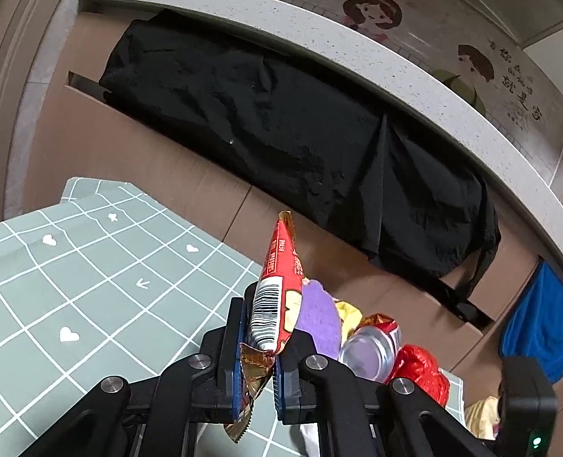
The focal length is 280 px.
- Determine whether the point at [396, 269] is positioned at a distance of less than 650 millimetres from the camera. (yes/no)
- Yes.
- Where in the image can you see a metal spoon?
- No metal spoon in view, so I can't say.
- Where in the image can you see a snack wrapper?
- [276, 289]
